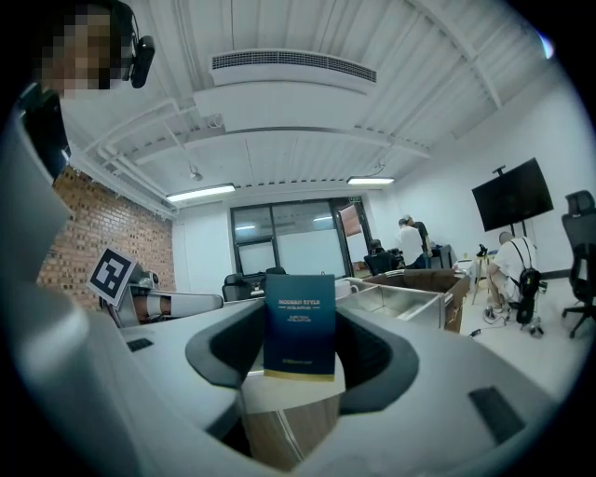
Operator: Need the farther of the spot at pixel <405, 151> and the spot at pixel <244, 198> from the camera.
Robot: The spot at pixel <244, 198>
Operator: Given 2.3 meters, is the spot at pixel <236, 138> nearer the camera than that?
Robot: Yes
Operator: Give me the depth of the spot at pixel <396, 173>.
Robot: 2.93 meters
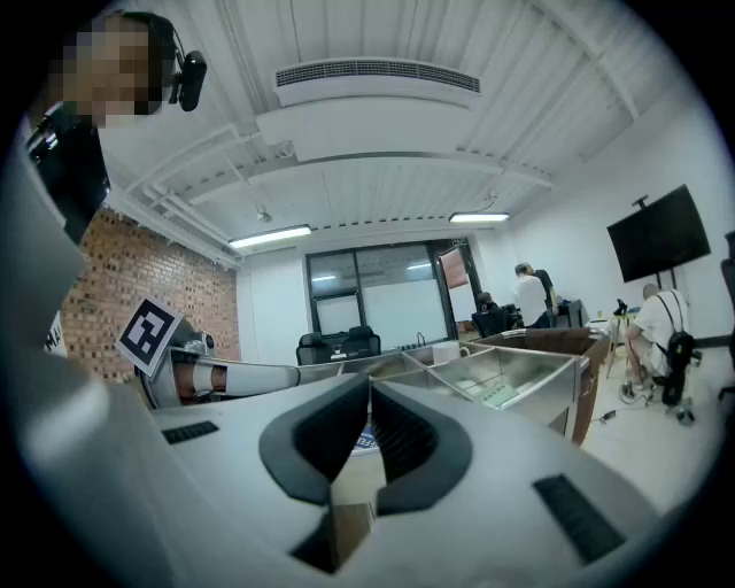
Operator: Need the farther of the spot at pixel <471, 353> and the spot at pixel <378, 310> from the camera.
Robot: The spot at pixel <378, 310>
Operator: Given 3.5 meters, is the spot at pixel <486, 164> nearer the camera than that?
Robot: Yes
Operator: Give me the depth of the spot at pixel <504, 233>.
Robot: 2.91 meters
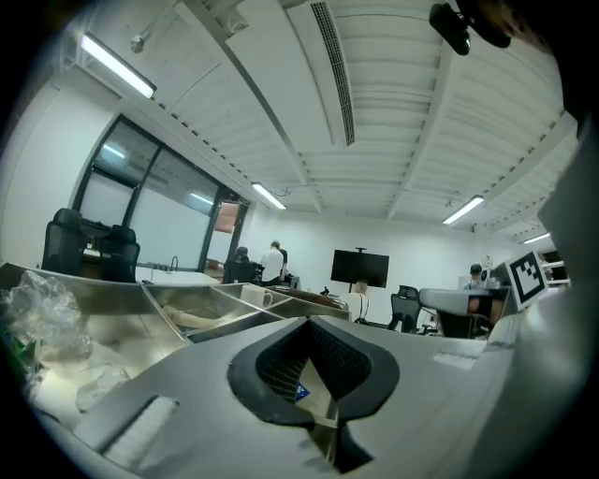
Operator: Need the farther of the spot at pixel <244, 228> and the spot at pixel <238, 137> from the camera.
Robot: The spot at pixel <244, 228>
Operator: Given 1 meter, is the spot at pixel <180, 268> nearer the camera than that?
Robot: No
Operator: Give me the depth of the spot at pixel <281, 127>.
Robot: 1.48 meters
